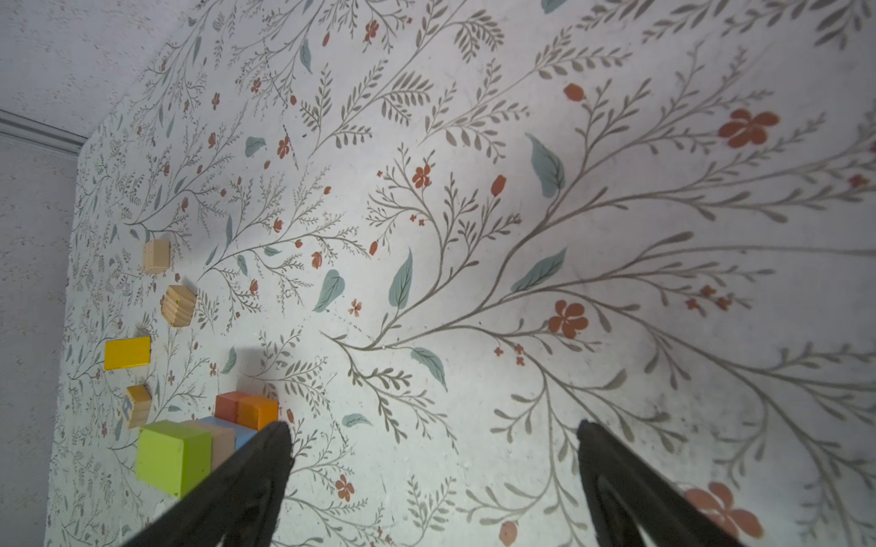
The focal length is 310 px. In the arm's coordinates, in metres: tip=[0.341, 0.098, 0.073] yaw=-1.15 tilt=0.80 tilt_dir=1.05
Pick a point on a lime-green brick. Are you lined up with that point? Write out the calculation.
Lime-green brick: at (174, 447)
Spot straight below the gripper: (497, 397)
Offset right in the picture ≈ -0.173 m
Offset up in the picture ≈ -0.034 m
Picture right, in the arm's axes = (cos(yaw), sin(yaw)) = (cos(-1.15), sin(-1.15)) = (0.408, -0.913)
Picture up, in the arm's axes = (-sin(yaw), cos(yaw)) = (0.913, 0.408)
Move = offset right × picture right + offset up × picture up = -0.173 × (0.408, -0.913) + (-0.034) × (0.913, 0.408) = (-0.102, 0.144) m
Target = tip + move = (0.341, 0.098) + (-0.102, 0.144) = (0.239, 0.242) m
Length of the move = √((-0.102)² + 0.144²) = 0.176 m
Lined up (within 0.02 m)? 0.176 ≥ 0.02, so no
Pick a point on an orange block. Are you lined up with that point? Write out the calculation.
Orange block: at (257, 409)
Spot straight below the gripper: (497, 397)
Offset right in the picture ≈ -0.170 m
Offset up in the picture ≈ -0.025 m
Picture right, in the arm's axes = (cos(yaw), sin(yaw)) = (cos(-1.15), sin(-1.15)) = (0.408, -0.913)
Picture up, in the arm's axes = (-sin(yaw), cos(yaw)) = (0.913, 0.408)
Move = offset right × picture right + offset up × picture up = -0.170 × (0.408, -0.913) + (-0.025) × (0.913, 0.408) = (-0.092, 0.145) m
Target = tip + move = (0.341, 0.098) + (-0.092, 0.145) = (0.249, 0.243) m
Length of the move = √((-0.092)² + 0.145²) = 0.172 m
Lined up (within 0.02 m)? 0.172 ≥ 0.02, so no
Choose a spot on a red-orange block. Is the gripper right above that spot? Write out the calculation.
Red-orange block: at (229, 399)
Spot straight below the gripper: (497, 397)
Offset right in the picture ≈ -0.204 m
Offset up in the picture ≈ -0.023 m
Picture right, in the arm's axes = (cos(yaw), sin(yaw)) = (cos(-1.15), sin(-1.15)) = (0.408, -0.913)
Picture up, in the arm's axes = (-sin(yaw), cos(yaw)) = (0.913, 0.408)
Move = offset right × picture right + offset up × picture up = -0.204 × (0.408, -0.913) + (-0.023) × (0.913, 0.408) = (-0.104, 0.177) m
Target = tip + move = (0.341, 0.098) + (-0.104, 0.177) = (0.237, 0.275) m
Length of the move = √((-0.104)² + 0.177²) = 0.205 m
Lined up (within 0.02 m)? 0.205 ≥ 0.02, so no
